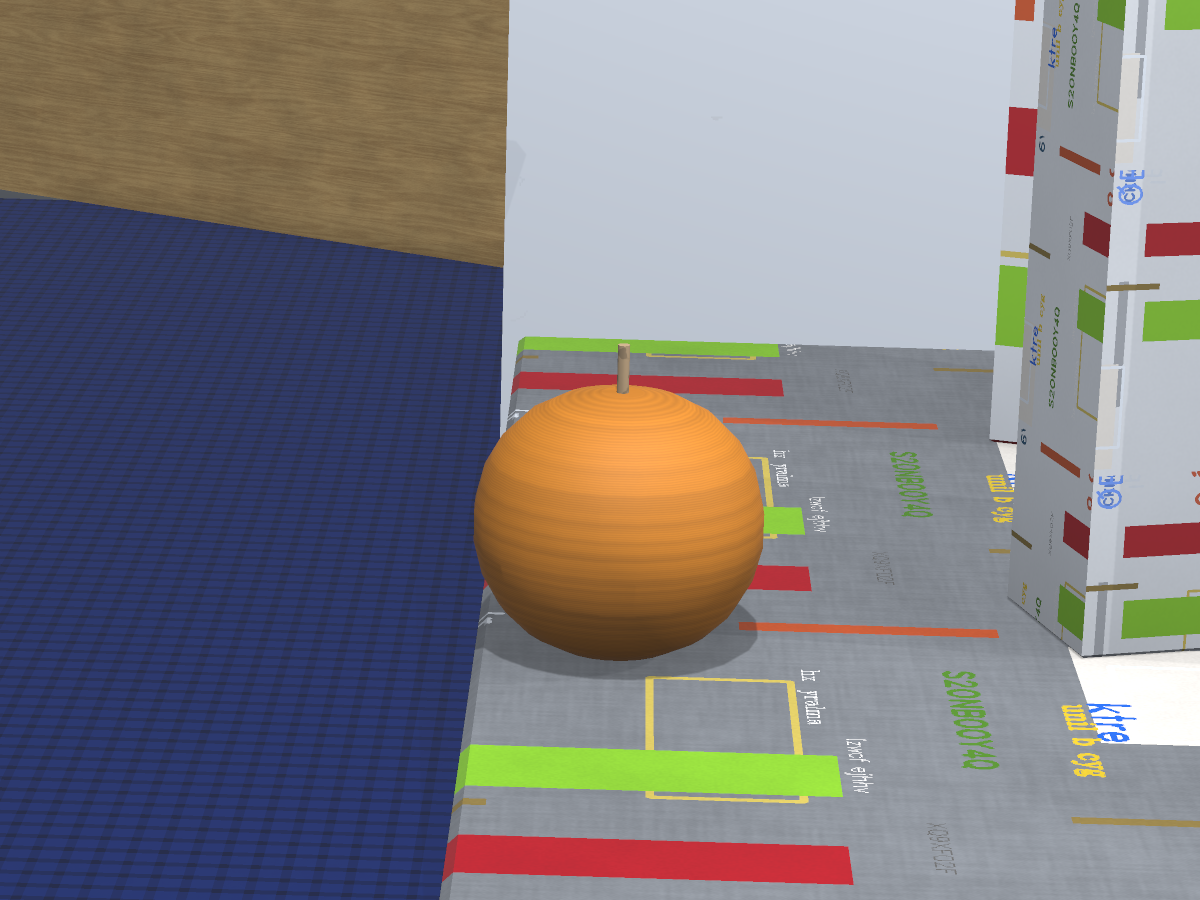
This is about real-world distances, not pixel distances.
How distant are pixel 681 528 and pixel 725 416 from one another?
0.221 metres

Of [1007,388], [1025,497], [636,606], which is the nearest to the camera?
[636,606]

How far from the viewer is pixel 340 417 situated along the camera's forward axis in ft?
13.599

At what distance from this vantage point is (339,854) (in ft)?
9.435

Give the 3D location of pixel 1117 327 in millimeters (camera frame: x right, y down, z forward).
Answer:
(107, -25, 747)

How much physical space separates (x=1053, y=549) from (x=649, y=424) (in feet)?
0.330

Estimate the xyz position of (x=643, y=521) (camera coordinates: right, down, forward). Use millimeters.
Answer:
(9, 14, 726)

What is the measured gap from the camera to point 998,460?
91.5cm

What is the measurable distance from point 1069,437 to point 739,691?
9.2cm

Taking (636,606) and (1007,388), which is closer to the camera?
(636,606)

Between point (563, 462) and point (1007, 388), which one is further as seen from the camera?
point (1007, 388)

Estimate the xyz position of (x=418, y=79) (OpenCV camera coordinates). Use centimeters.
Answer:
(-24.7, -50.4, 491.2)

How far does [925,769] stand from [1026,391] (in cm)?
11.9

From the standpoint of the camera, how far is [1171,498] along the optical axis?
2.498 ft

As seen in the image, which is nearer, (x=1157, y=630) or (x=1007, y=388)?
(x=1157, y=630)

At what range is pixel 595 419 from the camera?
73.7 centimetres

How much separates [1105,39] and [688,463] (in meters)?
0.122

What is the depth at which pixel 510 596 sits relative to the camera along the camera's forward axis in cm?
74.2

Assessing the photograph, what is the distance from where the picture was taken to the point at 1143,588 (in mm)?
766

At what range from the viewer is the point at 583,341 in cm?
102.2

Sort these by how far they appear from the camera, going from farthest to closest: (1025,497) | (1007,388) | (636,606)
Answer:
1. (1007,388)
2. (1025,497)
3. (636,606)

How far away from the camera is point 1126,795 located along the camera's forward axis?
689mm

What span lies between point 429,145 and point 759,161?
3775mm
